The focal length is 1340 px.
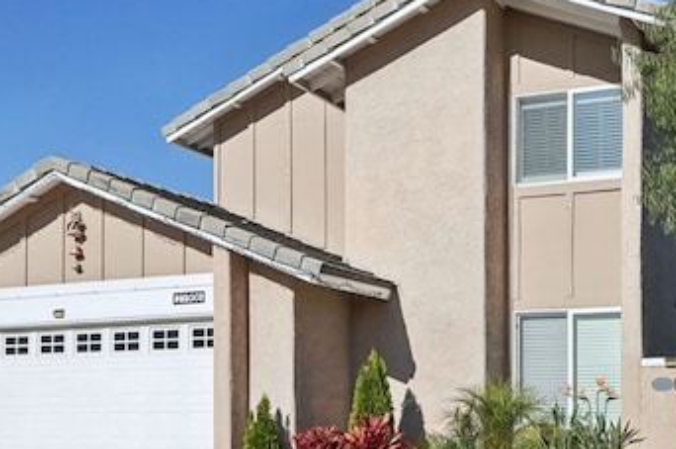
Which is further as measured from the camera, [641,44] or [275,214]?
[275,214]

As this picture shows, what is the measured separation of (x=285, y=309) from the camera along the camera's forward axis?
741 inches

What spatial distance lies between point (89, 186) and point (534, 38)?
686cm

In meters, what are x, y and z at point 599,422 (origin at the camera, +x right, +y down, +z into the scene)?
(3.42, 2.58, 17.35)

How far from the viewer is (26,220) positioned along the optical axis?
21.5 m

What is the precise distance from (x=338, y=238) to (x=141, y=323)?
3.23 meters

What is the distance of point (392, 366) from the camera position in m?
19.4

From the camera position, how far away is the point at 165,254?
20.2 metres

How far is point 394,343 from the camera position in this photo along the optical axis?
63.8ft

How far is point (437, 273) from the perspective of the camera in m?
19.1

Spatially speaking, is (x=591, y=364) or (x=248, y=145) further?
(x=248, y=145)

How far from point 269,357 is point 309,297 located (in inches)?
39.3

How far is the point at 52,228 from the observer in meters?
21.2

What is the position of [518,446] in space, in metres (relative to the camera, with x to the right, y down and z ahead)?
(1.94, 2.38, 14.32)

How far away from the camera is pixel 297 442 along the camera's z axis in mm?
18395

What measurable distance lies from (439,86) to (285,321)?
4036 mm

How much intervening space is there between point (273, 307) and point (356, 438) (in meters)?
2.26

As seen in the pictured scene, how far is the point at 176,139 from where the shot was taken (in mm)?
22339

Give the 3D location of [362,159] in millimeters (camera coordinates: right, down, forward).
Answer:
(369, -967, 19984)

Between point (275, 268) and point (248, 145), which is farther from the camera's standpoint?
point (248, 145)

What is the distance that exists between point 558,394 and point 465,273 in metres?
2.13
